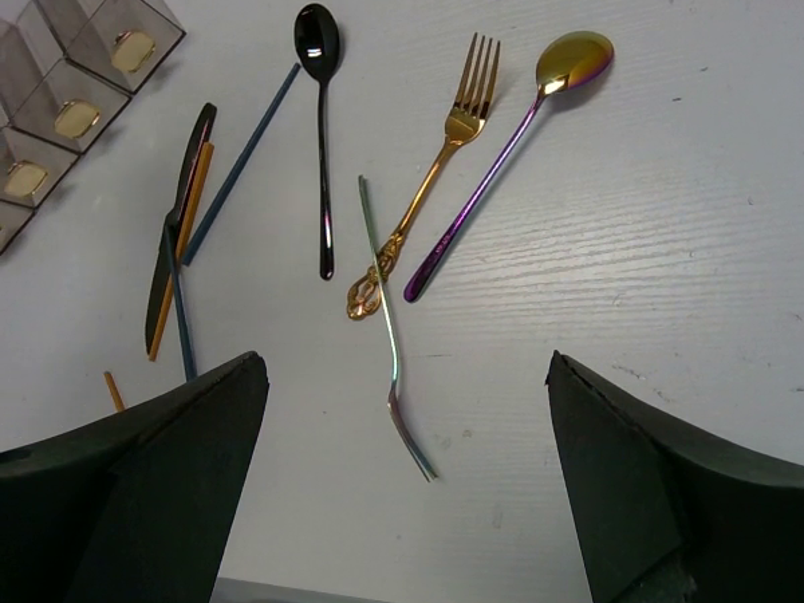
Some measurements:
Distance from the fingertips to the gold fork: twenty-five centimetres.
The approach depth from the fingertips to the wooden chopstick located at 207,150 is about twenty-nine centimetres.
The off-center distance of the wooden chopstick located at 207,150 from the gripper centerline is eighteen centimetres to the left.
